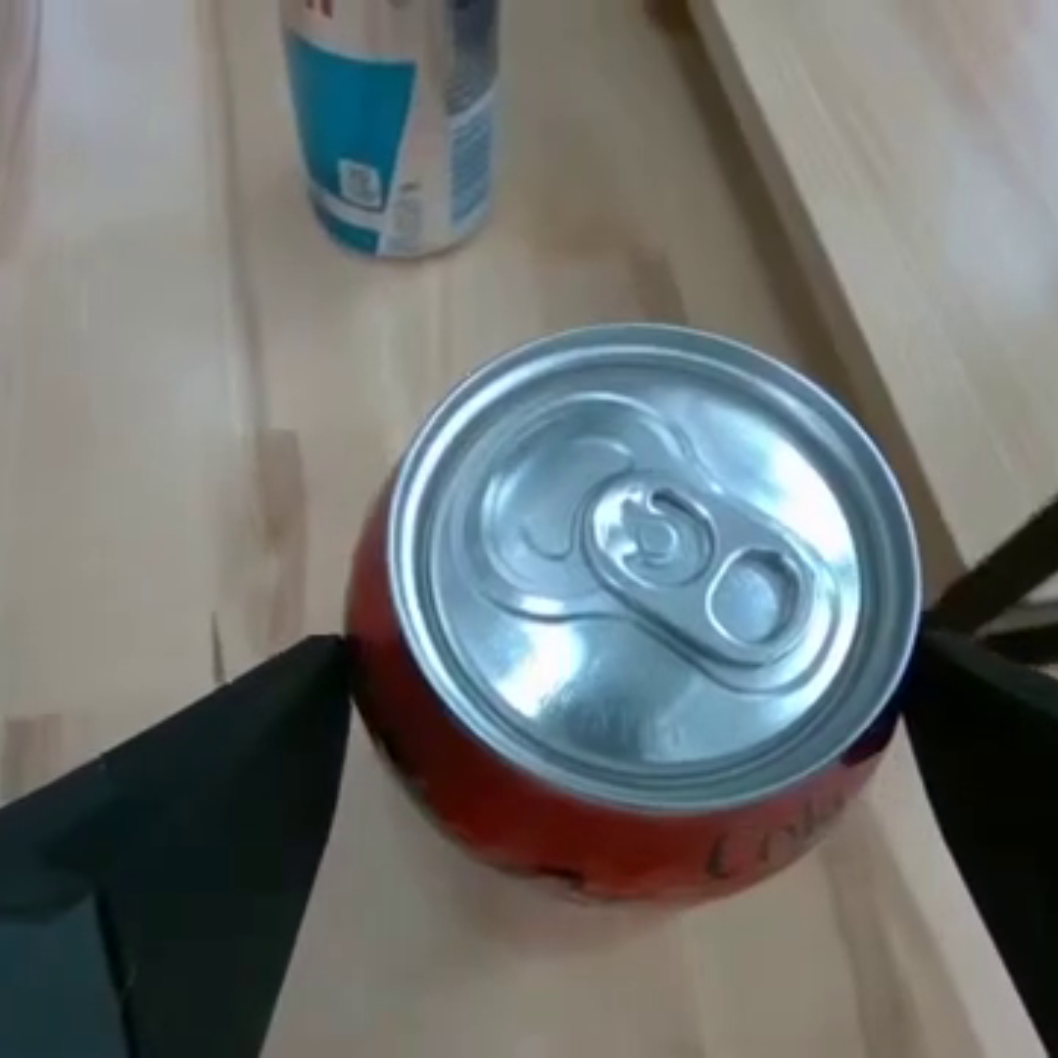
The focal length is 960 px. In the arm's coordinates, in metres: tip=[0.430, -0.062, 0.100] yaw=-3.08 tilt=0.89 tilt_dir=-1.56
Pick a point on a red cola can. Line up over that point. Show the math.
Red cola can: at (639, 601)
Spot straight below the gripper: (650, 681)
Gap right in the image ≈ -0.004 m
Gap up in the image ≈ 0.001 m
Image right, in the arm's axes = (cos(yaw), sin(yaw)) = (cos(-3.08), sin(-3.08)) = (-0.998, -0.062)
Image up, in the arm's axes = (-sin(yaw), cos(yaw)) = (0.062, -0.998)
Move = gap right * image right + gap up * image up = -0.004 * (-0.998, -0.062) + 0.001 * (0.062, -0.998) = (0.004, -0.001) m
Target = tip + move = (0.430, -0.062) + (0.004, -0.001) = (0.434, -0.063) m
Distance to move = sqrt(0.004^2 + (-0.001)^2) = 0.004 m
Lined up already (within 0.02 m)? 0.004 < 0.02, so yes
